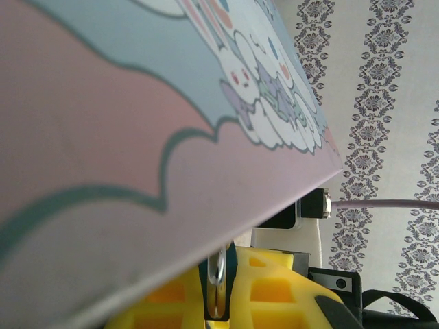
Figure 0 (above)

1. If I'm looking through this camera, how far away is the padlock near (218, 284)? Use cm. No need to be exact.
Looks like 7 cm.
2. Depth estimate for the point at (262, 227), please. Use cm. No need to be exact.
21 cm.
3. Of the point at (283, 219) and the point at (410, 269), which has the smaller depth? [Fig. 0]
Looks like the point at (283, 219).
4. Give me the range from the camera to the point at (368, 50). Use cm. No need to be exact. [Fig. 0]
It's roughly 52 cm from the lens.
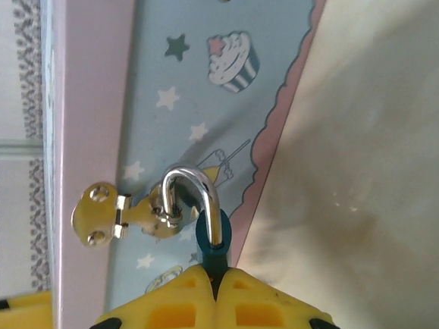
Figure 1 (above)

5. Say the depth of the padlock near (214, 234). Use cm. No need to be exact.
9 cm from the camera.
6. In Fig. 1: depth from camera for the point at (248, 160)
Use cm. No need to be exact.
About 11 cm.
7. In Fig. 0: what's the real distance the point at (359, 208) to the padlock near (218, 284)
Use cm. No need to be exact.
I'd say 59 cm.
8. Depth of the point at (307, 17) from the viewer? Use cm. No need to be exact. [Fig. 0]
Maybe 55 cm.
